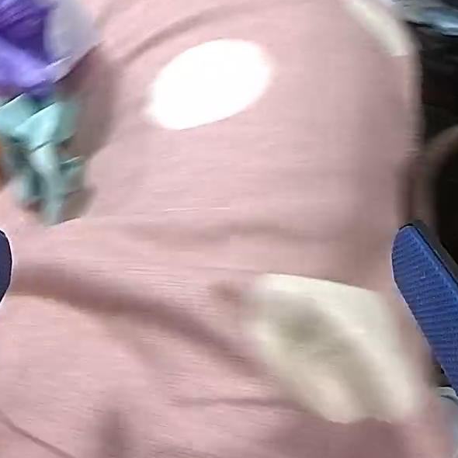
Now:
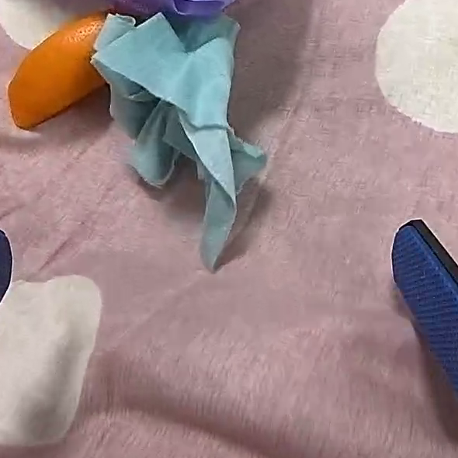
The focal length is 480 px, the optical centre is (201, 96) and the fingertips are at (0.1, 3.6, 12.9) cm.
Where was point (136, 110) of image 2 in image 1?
[13, 156]
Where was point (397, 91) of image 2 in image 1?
[161, 113]
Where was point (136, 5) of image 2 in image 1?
[12, 95]
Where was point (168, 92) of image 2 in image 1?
[21, 132]
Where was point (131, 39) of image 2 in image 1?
[4, 109]
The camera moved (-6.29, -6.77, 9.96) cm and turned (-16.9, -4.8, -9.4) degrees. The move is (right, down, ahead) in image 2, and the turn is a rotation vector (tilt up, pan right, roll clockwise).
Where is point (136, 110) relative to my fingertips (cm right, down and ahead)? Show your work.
In image 1: (13, 156)
Lens distortion: noticeable, but triangulation still works here
Without the rotation = (13, 156) rotated by (16.9, 4.8, 9.4) degrees = (60, -14)
Parallax in y = -14 − 110 = -124 px
Pixels from centre = -14 − 96 = -110 px
Depth = (focal length × move down − pixels from centre × move ahead) / parallax = (480 × (-6.77) − (-110) × 9.96) / (-124) = (-3249.6 − (-1095.6)) / (-124) = -2154 / (-124) = 17.4 cm
Right of the camera = (x − centre x) × depth / focal length = (136 − 201) × 17.4 / 480 = -2.4 cm
Down from the camera = (y − centre y) × depth / focal length = (110 − 96) × 17.4 / 480 = 0.5 cm
Offset = (right, down, depth) − fingertips = (-2.4, 0.5, 17.4) − (0.1, 3.6, 12.9) = (-2.5, -3.1, 4.5) cm
If I closed now, would that point be between the fingertips? no
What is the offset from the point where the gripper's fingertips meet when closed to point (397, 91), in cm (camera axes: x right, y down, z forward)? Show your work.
In image 1: (161, 113)
Lens distortion: noticeable, but triangulation still works here
Without the rotation = (161, 113) rotated by (16.9, 4.8, 9.4) degrees = (210, -34)
Parallax in x = 210 − 397 = -187 px
Pixels from centre = 210 − 201 = 9 px
Depth = (focal length × move right − pixels from centre × move ahead) / parallax = (480 × (-6.29) − 9 × 9.96) / (-187) = (-3019.2 − 89.64) / (-187) = -3108.84 / (-187) = 16.6 cm
Right of the camera ≈ 7.2 cm
Down from the camera ≈ -0.2 cm
Offset = (right, down, depth) − fingertips = (7.2, -0.2, 16.6) − (0.1, 3.6, 12.9) = (7.1, -3.8, 3.7) cm
If I closed now, would that point be between the fingertips? no
